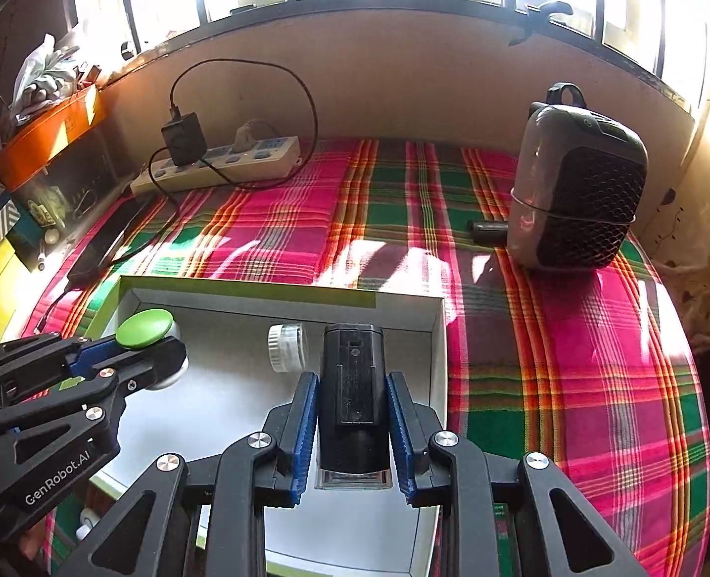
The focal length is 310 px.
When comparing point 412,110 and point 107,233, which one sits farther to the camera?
point 412,110

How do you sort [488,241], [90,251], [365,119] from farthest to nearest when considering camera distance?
[365,119] → [90,251] → [488,241]

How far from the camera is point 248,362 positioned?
0.178m

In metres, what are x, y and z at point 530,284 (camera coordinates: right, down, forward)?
(0.137, -0.004, 0.210)

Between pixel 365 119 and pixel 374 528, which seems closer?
pixel 374 528

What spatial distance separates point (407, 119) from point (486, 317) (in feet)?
1.019

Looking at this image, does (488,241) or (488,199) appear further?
(488,199)

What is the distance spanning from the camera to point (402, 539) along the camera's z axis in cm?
10.9

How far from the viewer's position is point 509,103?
0.318 meters

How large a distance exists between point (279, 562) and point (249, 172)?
36.1 cm

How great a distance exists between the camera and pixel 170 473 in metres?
0.056

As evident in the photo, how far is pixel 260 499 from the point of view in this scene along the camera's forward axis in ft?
0.202

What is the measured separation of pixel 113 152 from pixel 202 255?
0.423 meters

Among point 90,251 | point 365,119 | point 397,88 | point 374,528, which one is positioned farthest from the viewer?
point 365,119

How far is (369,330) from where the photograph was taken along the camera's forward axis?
0.123 metres

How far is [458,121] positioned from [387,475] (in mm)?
420

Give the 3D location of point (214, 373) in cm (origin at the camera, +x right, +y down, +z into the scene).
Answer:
(-8.9, 5.3, 17.3)

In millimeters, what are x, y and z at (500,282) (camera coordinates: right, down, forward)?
(110, -5, 213)

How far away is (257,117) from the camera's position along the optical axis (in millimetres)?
387

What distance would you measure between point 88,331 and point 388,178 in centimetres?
31.9

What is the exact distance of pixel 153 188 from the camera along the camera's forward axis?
0.341 m

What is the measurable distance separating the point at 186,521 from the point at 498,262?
0.821 feet

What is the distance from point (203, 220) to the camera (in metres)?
0.287
